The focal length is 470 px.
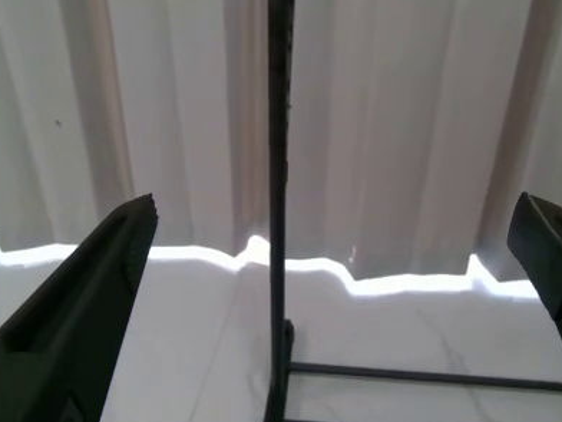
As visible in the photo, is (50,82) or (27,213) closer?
(50,82)

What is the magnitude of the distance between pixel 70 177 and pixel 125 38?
0.36 meters

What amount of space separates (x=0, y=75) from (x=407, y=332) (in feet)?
3.52

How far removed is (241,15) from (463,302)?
2.781ft

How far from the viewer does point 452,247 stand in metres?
1.08

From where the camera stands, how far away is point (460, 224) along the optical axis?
1.06 m

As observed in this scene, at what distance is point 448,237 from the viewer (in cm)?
107.4

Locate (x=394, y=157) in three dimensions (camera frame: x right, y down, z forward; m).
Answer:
(0.240, -0.113, 0.983)

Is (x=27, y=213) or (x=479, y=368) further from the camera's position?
(x=27, y=213)

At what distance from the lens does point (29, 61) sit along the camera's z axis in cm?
99.1

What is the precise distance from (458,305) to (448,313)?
0.04 meters

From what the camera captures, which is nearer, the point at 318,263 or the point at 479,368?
the point at 479,368

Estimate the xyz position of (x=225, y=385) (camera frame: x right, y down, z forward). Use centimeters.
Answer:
(-11.6, 36.4, 96.4)

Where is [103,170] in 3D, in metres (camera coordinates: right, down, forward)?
(-0.427, -0.097, 1.134)

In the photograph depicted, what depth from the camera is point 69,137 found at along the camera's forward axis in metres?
1.08

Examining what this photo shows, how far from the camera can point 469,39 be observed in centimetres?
87.8

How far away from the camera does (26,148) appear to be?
3.621 ft

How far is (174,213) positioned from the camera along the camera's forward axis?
1.16 metres

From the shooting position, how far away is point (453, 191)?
1021 mm

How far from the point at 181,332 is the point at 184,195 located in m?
0.32

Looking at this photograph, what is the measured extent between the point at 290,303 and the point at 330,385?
0.25 meters
